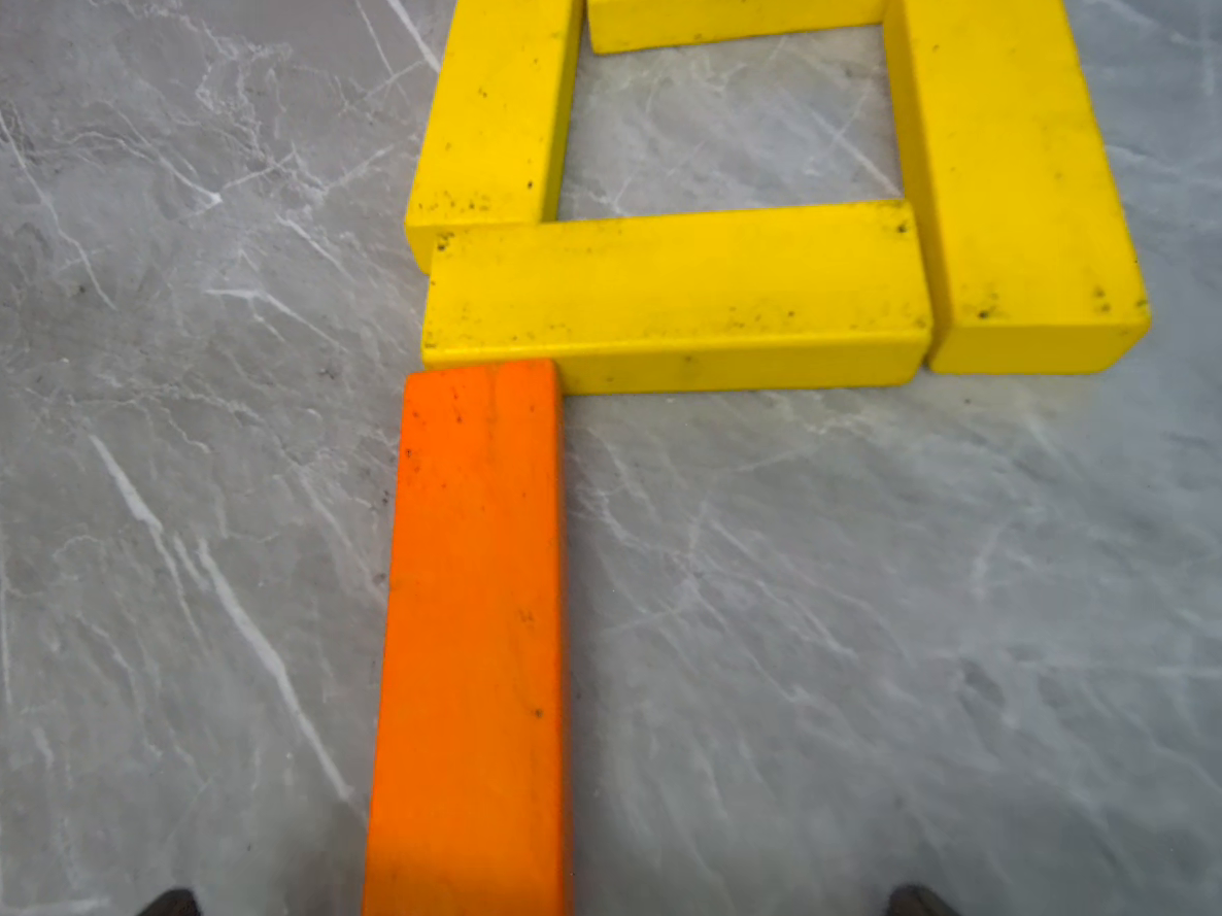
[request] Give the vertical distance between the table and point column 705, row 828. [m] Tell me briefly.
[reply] Its height is 0.000 m.
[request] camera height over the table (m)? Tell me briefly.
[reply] The camera is at 0.118 m.
